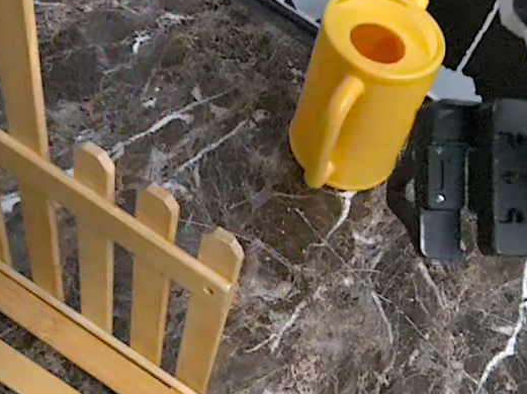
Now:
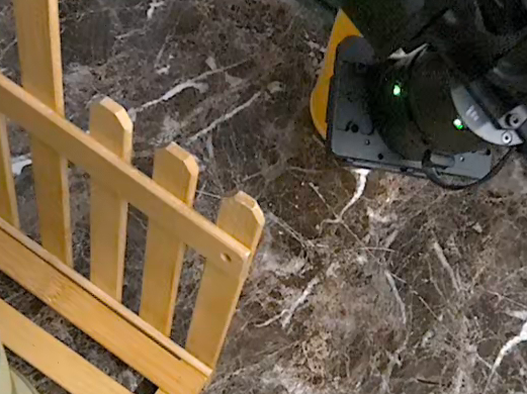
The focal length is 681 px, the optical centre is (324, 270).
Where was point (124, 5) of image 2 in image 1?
[111, 41]
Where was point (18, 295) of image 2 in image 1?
[11, 330]
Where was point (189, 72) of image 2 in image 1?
[175, 104]
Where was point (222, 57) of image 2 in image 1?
[206, 87]
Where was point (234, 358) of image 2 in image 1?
[224, 383]
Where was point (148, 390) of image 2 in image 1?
out of view
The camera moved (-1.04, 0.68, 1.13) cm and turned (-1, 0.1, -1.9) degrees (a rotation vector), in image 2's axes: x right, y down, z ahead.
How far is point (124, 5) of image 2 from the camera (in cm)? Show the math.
Match in image 1: (111, 41)
Lens distortion: small, but non-square pixels can throw off triangulation
Estimated depth ≈ 57.8 cm
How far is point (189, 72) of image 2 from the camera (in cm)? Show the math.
Match in image 1: (175, 104)
Lens distortion: small, but non-square pixels can throw off triangulation
Estimated depth ≈ 56.0 cm
